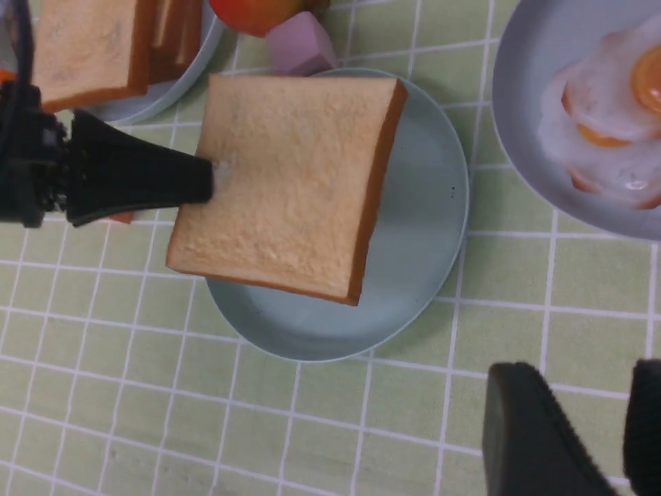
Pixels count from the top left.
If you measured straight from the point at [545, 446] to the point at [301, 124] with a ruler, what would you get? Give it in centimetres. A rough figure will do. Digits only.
29
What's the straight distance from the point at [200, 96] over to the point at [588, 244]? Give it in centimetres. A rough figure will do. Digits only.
31
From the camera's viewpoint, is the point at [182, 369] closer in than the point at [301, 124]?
No.
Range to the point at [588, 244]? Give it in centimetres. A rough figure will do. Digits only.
33
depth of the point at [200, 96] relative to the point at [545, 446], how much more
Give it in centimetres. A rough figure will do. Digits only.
40
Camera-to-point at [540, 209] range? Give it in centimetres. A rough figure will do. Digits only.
34
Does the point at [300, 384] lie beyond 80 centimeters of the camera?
No.
